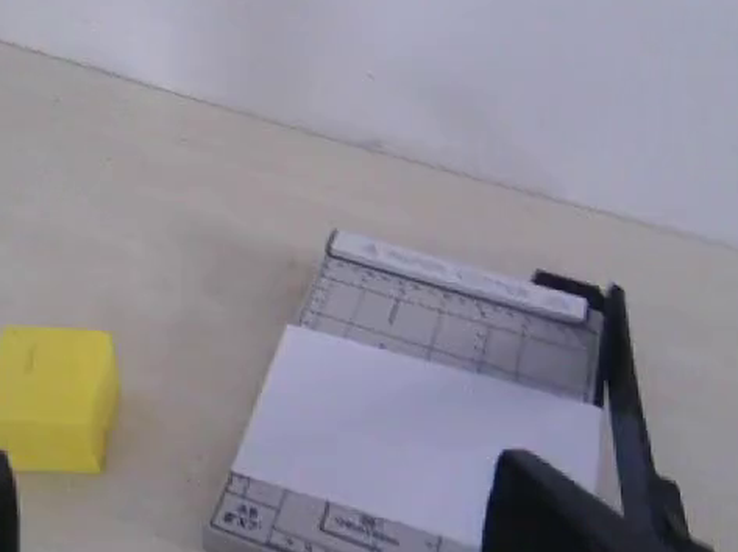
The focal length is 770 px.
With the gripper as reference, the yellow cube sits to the left.
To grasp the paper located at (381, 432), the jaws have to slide right.
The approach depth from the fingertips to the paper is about 10.6 inches.
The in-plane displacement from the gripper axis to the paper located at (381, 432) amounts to 2.8 inches right and 5.7 inches down.
